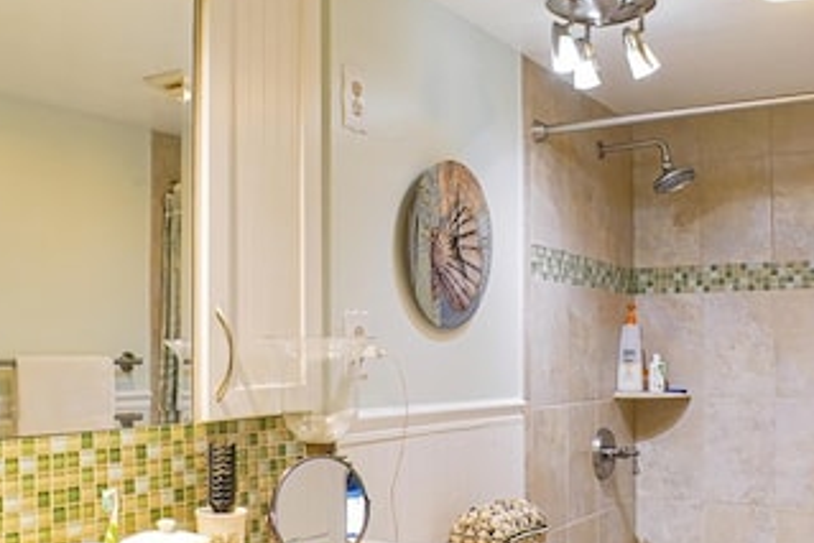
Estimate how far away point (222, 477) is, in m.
1.60
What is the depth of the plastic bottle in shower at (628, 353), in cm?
331.1
